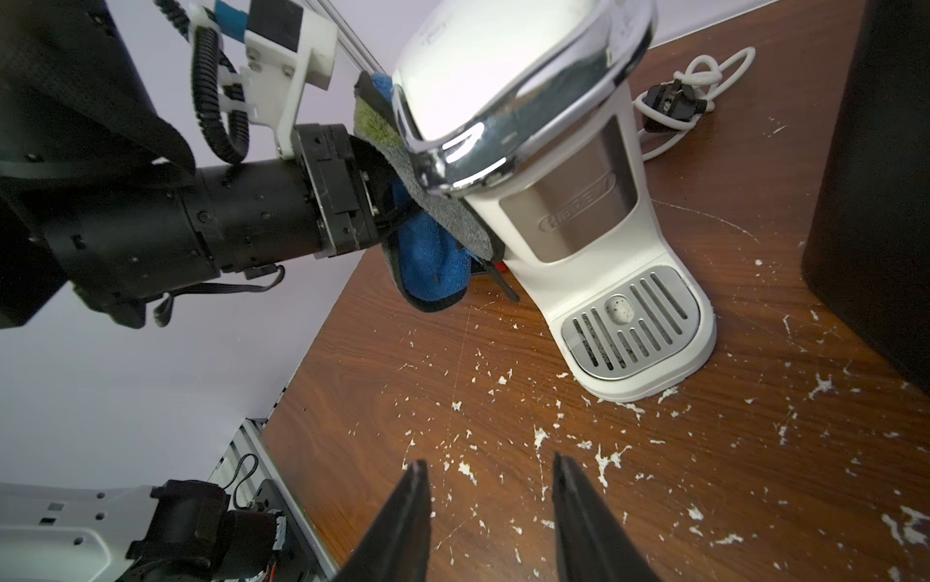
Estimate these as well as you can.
Query: Is the drip tray at (x=637, y=326) within 30 cm of the gripper's fingertips in a straight line?
Result: yes
Query: Does the gripper move toward the blue fluffy cloth at (x=434, y=261) when it travels right?
Result: no
